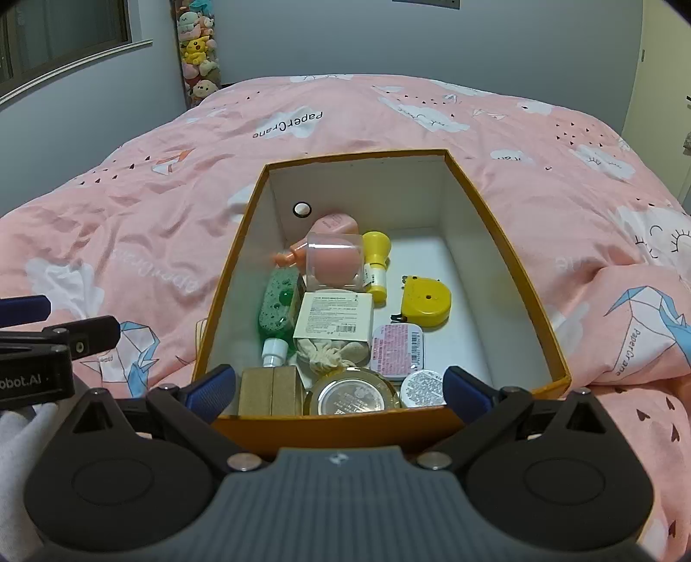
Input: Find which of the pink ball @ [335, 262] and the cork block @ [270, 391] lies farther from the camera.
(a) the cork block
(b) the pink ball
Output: (b)
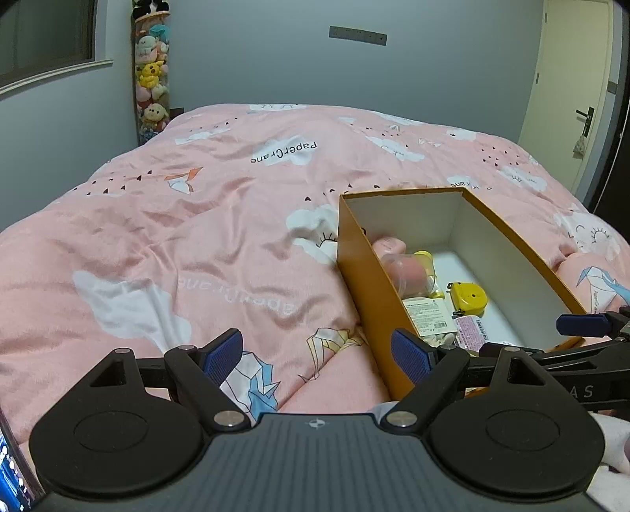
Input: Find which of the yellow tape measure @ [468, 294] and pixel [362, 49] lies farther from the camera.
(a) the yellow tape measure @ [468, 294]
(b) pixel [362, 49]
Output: (b)
